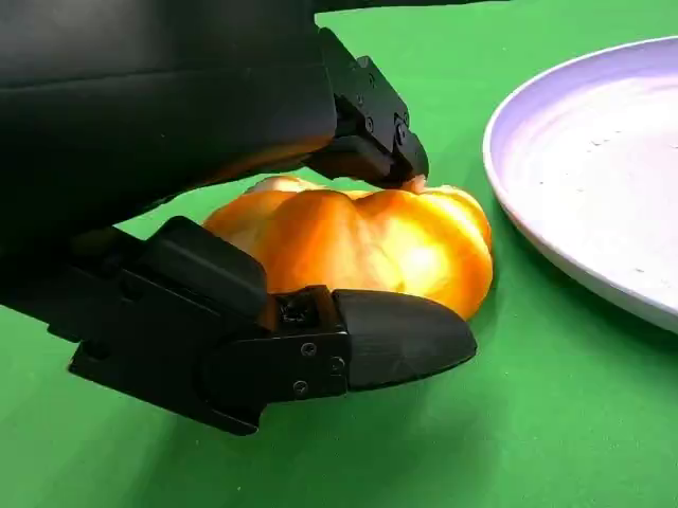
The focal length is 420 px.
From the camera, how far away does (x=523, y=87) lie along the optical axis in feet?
0.665

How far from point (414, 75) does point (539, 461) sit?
294 millimetres

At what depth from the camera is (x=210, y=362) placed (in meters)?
0.079

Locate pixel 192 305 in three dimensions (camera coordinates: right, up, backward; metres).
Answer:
(-0.028, -0.009, -0.077)

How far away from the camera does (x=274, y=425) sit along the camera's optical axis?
0.413 ft

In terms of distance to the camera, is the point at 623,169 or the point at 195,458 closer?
the point at 195,458

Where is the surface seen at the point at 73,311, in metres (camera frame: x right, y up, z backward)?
(-0.048, -0.010, -0.073)

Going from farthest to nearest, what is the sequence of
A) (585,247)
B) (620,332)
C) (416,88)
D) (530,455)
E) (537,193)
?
(416,88), (537,193), (585,247), (620,332), (530,455)

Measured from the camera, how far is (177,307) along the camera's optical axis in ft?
0.249

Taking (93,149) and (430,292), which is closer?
(93,149)

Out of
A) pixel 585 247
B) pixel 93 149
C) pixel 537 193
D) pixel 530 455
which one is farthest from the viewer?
pixel 537 193

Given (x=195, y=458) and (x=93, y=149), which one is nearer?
(x=93, y=149)

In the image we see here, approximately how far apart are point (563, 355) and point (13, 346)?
0.703ft

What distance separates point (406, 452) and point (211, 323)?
0.222 feet

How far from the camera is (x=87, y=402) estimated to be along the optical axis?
0.146m

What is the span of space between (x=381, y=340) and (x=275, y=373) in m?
0.022

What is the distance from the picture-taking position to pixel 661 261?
14.1cm

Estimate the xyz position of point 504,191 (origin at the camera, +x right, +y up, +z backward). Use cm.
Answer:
(5.7, 2.3, -14.9)

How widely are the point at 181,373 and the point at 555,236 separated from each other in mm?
140

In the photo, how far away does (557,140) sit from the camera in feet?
0.661

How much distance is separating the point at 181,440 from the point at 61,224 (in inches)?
3.68

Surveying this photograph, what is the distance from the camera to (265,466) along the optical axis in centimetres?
11.7

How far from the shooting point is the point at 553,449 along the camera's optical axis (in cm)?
10.5
